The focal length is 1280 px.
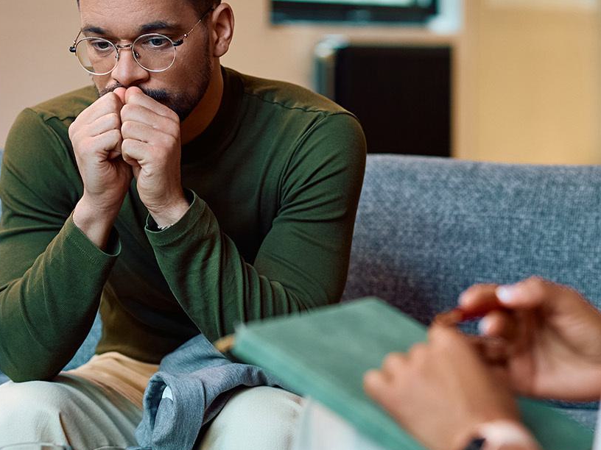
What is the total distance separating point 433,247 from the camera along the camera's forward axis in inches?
83.2

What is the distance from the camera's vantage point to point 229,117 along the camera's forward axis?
181 cm

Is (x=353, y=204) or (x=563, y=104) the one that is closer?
(x=353, y=204)

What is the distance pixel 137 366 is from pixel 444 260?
55cm

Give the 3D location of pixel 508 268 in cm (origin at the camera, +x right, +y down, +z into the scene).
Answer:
(34, 7, 207)

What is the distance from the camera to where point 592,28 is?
7023mm

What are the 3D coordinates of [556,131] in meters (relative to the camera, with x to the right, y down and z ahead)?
(1.38, -0.50, 6.85)

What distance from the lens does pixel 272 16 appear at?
5.23m

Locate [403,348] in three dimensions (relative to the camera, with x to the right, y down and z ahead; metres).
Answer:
(0.08, 0.09, 0.94)

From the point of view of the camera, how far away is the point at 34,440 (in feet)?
5.09

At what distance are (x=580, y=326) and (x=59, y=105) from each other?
1041 mm

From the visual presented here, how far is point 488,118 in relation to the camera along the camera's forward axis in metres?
6.24

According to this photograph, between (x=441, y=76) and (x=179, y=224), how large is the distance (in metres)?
4.17

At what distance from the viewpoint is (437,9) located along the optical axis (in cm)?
592

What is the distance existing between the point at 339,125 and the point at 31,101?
90.3 inches

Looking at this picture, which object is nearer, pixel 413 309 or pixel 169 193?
pixel 169 193

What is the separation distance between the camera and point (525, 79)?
649cm

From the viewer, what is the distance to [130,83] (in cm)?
171

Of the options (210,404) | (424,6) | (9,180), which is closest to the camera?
(210,404)

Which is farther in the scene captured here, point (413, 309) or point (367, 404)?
point (413, 309)

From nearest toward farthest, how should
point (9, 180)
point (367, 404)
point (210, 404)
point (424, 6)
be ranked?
point (367, 404) → point (210, 404) → point (9, 180) → point (424, 6)

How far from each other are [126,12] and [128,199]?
261 mm

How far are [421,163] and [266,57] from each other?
9.09 feet
